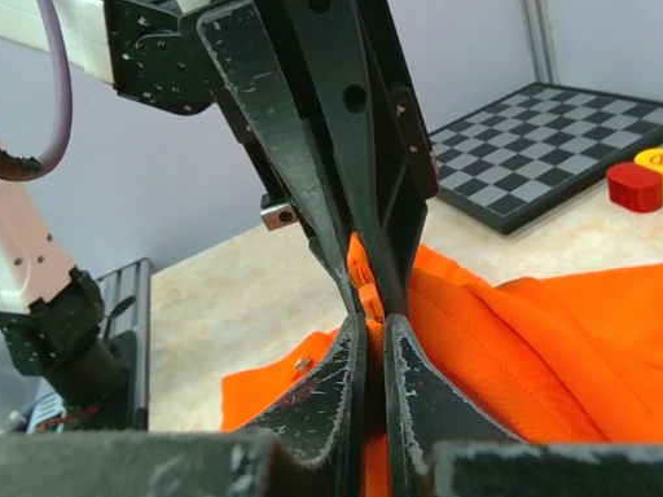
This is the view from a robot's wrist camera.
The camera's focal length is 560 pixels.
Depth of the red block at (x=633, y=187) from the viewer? 543 millimetres
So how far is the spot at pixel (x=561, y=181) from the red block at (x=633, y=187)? 88 millimetres
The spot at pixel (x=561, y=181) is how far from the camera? 616 millimetres
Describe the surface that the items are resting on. The items rest on a pale cream tabletop with a mottled, marble-like look.
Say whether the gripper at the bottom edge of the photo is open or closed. Closed, or nearly so
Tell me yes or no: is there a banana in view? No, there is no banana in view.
